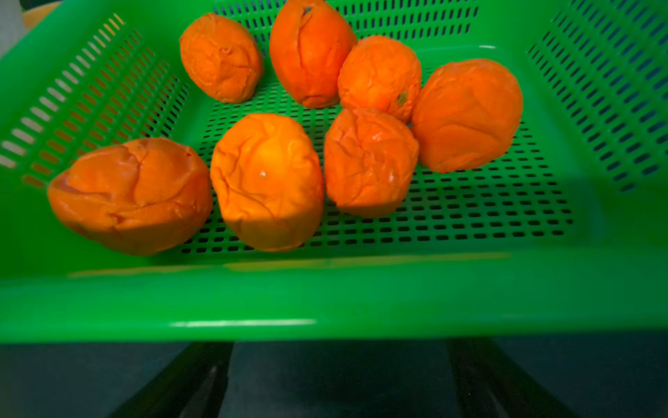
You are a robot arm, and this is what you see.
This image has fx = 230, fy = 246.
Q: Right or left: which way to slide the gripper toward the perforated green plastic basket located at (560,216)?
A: right
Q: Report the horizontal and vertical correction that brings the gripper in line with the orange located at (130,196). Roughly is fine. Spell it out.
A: eleven centimetres left and three centimetres up
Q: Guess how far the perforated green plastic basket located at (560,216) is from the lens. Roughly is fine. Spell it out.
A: fifteen centimetres
